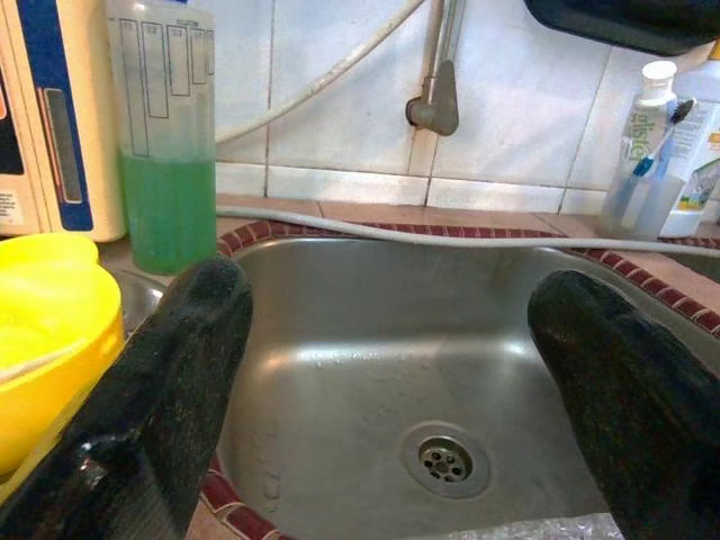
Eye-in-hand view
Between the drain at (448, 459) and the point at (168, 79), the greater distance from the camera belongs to the drain at (448, 459).
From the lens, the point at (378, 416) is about 45.1 centimetres away.
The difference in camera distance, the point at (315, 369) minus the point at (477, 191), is -7.6 centimetres.
